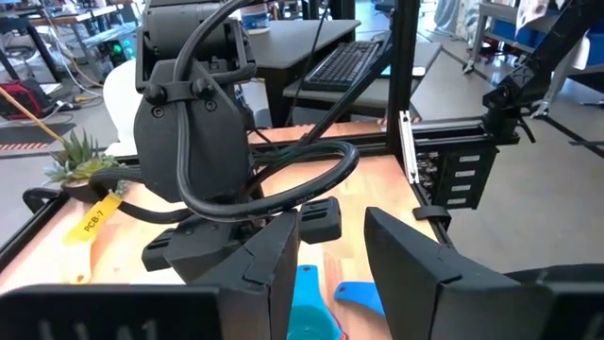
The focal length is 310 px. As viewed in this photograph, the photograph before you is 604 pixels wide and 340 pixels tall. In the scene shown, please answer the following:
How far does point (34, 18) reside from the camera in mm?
3450

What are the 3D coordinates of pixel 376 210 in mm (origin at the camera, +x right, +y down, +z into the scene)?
(24, 12, 103)

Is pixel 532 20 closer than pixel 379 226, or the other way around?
pixel 379 226

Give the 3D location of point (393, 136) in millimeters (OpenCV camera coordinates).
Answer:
(195, -81, 673)

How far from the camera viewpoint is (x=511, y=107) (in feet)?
2.09

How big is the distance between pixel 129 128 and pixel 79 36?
11.446 feet

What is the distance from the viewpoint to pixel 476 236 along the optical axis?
151.7cm

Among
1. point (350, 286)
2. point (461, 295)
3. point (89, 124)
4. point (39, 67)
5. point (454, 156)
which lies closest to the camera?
point (461, 295)

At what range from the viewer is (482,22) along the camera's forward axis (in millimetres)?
3114

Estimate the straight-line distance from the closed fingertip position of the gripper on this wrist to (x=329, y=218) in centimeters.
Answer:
13.7

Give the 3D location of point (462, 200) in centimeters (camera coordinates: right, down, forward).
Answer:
(40.1, 6.9, 77.0)

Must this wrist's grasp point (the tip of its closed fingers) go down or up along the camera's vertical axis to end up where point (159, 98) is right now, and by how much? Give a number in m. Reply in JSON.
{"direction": "up", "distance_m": 0.058}

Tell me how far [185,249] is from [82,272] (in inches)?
16.04

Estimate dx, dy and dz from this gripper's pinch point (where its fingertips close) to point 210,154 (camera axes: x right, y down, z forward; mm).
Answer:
(-63, -30, 63)

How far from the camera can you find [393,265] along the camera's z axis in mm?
81

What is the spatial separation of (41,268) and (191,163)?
0.53 metres

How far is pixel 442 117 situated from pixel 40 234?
8.868 feet

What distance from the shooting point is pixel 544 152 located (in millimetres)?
2085

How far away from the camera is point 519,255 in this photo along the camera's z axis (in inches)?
55.39

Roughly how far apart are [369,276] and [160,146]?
368 millimetres

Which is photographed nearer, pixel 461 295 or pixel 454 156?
pixel 461 295

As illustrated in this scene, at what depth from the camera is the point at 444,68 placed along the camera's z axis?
144.32 inches

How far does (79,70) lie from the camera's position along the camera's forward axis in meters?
3.94

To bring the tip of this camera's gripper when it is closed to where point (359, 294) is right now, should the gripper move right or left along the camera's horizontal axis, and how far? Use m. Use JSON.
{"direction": "right", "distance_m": 0.062}

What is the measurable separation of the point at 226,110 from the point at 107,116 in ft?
12.50

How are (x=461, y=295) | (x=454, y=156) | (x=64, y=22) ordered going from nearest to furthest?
(x=461, y=295) → (x=454, y=156) → (x=64, y=22)
